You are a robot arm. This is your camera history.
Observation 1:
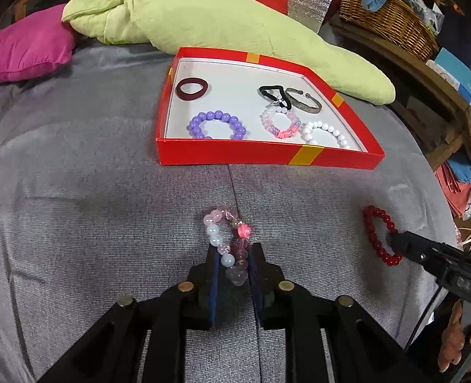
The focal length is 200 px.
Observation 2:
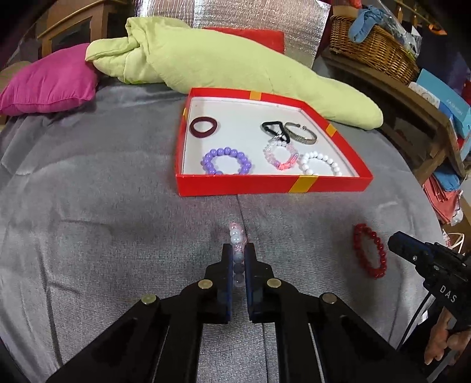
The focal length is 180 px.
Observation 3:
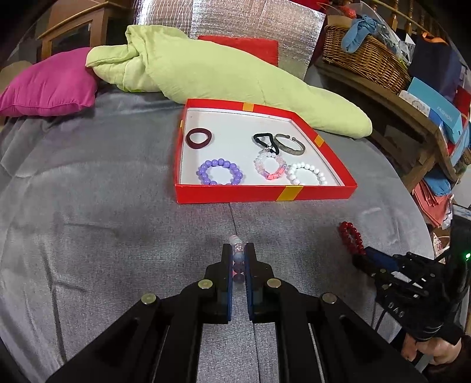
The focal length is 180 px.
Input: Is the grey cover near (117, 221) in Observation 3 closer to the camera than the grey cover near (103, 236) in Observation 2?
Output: no
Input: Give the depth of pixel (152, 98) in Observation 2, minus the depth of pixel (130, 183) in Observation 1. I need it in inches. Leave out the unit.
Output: 8.1
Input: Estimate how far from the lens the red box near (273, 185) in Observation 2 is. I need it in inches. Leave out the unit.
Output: 7.4
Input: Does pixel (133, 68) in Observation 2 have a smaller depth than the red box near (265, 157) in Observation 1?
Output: no
